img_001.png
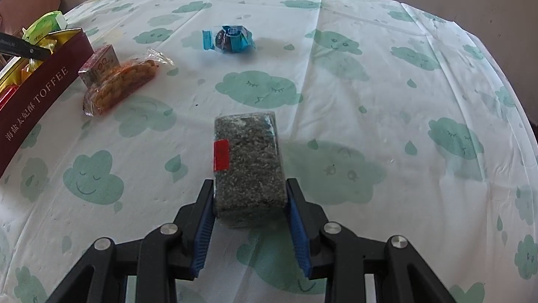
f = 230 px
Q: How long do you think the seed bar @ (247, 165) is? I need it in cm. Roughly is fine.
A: About 6 centimetres, I think.
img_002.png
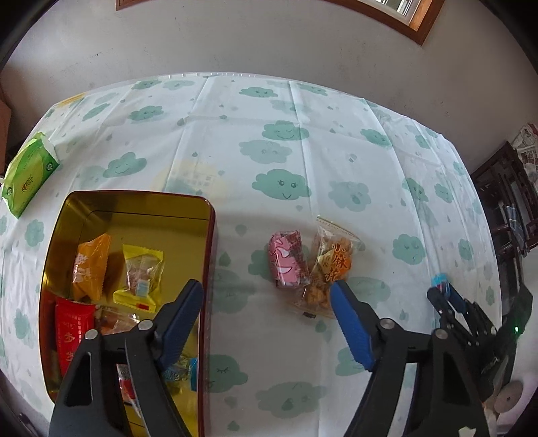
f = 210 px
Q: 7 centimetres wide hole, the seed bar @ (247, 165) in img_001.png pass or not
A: Yes.
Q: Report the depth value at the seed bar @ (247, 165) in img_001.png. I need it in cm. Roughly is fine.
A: Somewhere near 11 centimetres.
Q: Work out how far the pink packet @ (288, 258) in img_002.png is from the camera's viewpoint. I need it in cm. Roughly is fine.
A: It's 17 centimetres away.
